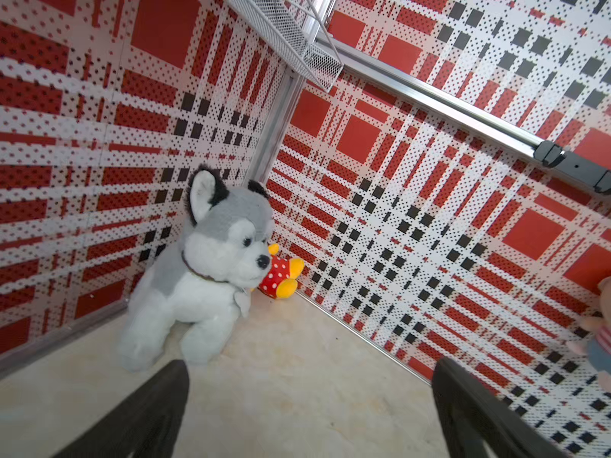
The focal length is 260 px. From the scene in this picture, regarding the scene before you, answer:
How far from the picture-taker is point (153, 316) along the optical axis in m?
0.303

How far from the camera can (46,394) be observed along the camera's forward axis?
25.2 centimetres

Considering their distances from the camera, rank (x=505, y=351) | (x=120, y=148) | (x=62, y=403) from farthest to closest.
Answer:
(x=505, y=351) → (x=120, y=148) → (x=62, y=403)

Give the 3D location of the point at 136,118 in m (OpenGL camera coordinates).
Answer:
(-0.195, 0.120, -0.298)

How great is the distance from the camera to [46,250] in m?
0.286

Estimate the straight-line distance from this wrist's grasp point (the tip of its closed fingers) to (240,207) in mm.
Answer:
217

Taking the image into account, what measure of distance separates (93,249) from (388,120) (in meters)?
0.518

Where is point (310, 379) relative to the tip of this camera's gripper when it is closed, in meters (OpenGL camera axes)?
(0.006, -0.172, -0.310)

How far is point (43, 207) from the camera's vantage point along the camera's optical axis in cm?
26.3

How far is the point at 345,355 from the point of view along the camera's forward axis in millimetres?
491

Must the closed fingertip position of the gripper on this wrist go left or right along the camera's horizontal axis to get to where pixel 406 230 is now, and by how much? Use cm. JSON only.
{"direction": "right", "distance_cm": 21.3}

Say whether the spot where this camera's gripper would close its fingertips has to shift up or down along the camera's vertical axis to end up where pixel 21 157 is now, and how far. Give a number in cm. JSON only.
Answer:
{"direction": "up", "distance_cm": 10.8}

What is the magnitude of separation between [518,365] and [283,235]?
1.858 feet

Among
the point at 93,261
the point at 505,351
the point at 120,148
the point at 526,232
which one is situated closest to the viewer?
the point at 120,148

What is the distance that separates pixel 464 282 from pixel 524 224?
0.146m

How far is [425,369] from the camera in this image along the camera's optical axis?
1.959ft

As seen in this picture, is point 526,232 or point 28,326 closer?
point 28,326

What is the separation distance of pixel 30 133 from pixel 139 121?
0.324ft

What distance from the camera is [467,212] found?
496 millimetres

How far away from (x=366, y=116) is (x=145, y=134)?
0.389 m

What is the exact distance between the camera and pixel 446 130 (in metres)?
0.474

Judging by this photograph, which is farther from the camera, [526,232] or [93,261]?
[526,232]

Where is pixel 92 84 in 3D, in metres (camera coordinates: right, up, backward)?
(-0.202, 0.128, -0.245)

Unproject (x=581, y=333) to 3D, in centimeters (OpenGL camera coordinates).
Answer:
(52.4, -18.6, -48.2)

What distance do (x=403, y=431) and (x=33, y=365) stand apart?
482mm

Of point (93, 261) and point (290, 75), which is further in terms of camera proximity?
point (290, 75)

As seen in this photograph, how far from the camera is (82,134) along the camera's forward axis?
0.260 meters
